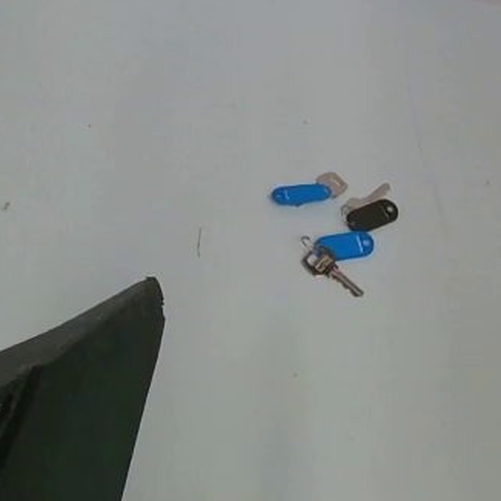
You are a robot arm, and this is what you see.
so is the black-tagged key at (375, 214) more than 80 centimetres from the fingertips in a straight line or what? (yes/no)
no
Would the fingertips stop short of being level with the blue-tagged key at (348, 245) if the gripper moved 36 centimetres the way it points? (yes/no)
no
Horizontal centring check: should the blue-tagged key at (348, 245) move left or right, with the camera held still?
left
